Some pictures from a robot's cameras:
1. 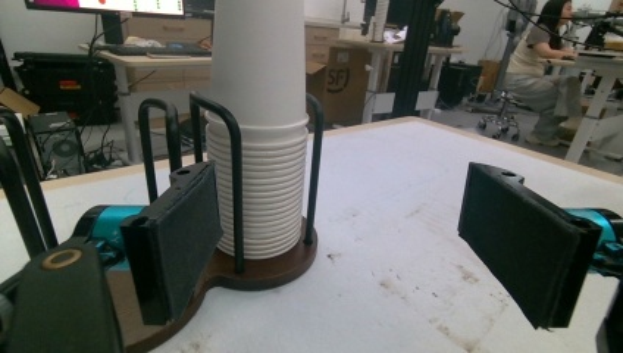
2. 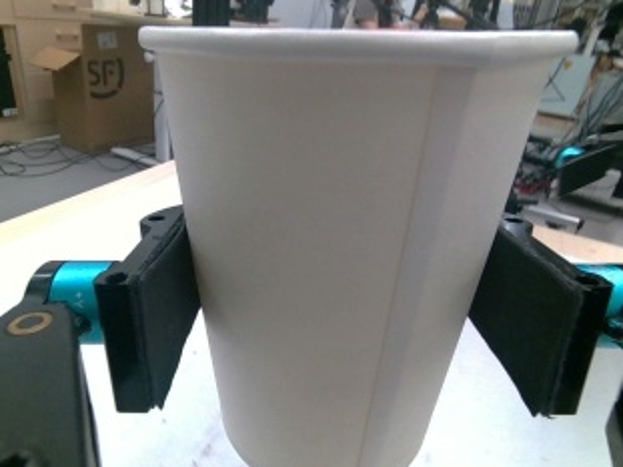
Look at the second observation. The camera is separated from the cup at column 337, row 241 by 0.2 ft.
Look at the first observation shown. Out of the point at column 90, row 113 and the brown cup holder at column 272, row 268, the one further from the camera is the point at column 90, row 113.
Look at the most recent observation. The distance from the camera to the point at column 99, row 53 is 6.9 ft.
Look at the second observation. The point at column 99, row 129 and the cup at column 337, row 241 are 8.3 ft apart.
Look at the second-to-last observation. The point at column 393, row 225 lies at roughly 1.1 ft from the camera.
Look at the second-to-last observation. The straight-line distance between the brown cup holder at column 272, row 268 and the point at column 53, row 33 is 9.4 ft.
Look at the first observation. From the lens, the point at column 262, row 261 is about 0.8 ft away.
